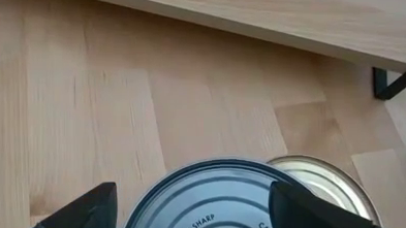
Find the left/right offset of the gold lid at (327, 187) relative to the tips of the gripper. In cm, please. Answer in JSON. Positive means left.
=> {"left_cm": -8.9}
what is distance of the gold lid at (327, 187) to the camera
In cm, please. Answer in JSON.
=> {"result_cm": 19.9}
